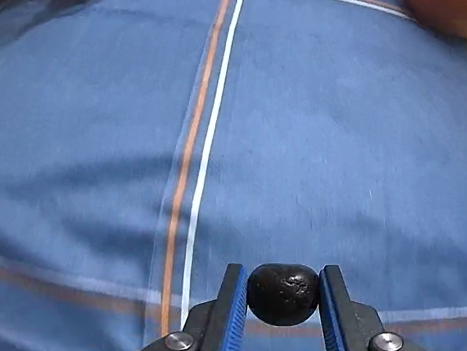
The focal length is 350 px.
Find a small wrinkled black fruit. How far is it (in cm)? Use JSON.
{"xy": [283, 295], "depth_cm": 10.4}
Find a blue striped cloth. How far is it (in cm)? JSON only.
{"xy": [331, 121], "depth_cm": 20.3}
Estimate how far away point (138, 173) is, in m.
0.174
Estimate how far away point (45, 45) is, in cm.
19.1
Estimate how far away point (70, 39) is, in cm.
19.5
